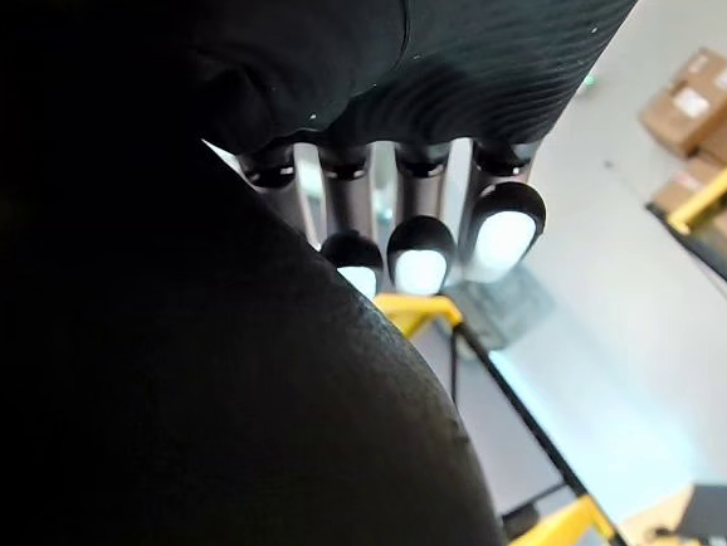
camera-nearest of point [551, 77] and the housing at pixel [214, 419] ... housing at pixel [214, 419]
closer one (point [293, 374], point [457, 115]) ... point [293, 374]
nearer item, point [406, 282] vs point [255, 137] ... point [255, 137]
est. distance point [551, 77] to point [406, 282] (mm) ... 69
point [205, 335] camera distance (mm) ... 51
